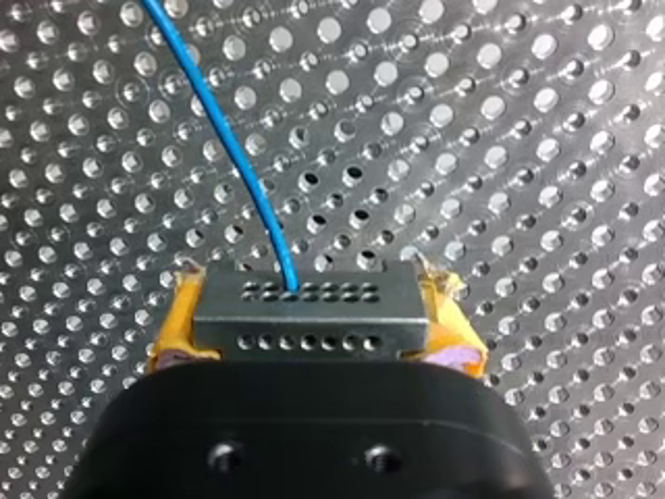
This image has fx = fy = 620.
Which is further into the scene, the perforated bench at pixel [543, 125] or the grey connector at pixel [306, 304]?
perforated bench
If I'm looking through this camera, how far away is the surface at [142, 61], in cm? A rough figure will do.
27
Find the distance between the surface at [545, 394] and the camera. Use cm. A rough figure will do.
30
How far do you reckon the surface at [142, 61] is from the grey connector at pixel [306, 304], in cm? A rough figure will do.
19
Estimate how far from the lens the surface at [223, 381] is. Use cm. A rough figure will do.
8
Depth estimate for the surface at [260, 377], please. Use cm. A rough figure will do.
8
